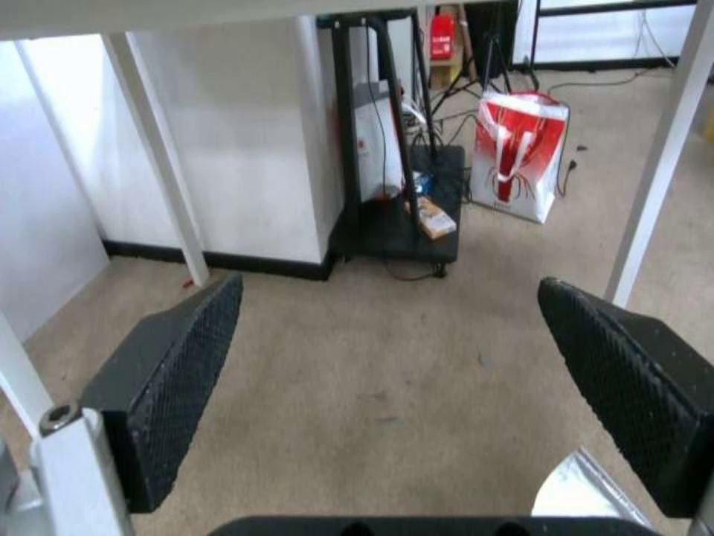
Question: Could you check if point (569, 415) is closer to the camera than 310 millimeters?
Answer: Nope

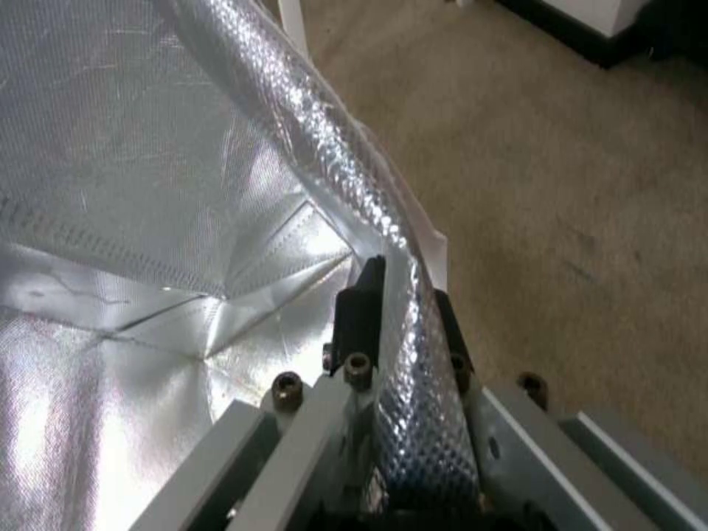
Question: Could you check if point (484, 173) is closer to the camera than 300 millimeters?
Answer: Nope

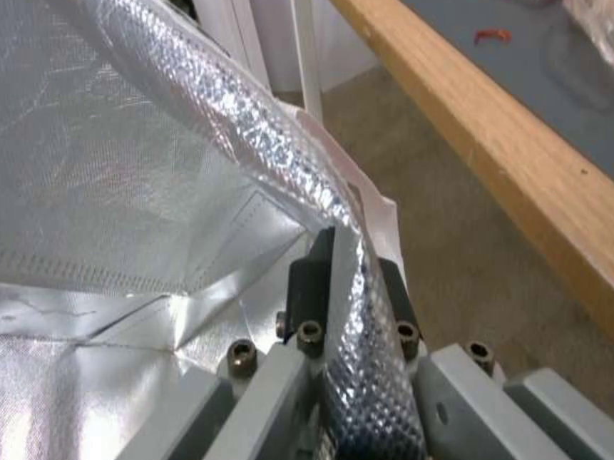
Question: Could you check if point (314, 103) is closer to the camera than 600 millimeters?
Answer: Nope

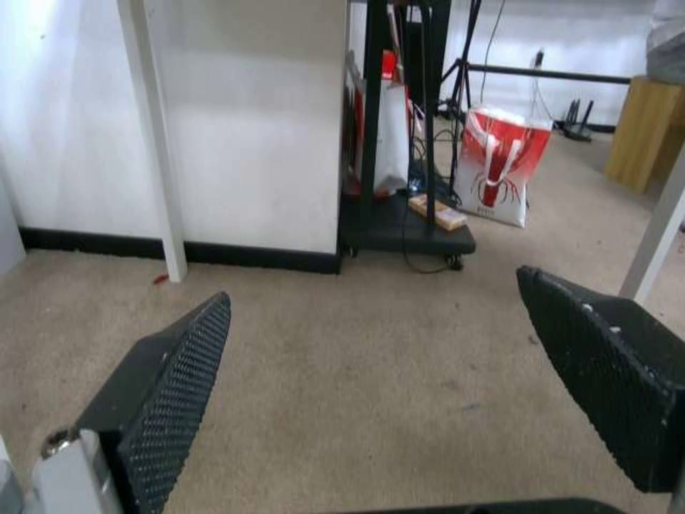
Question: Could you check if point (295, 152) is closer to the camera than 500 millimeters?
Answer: Nope

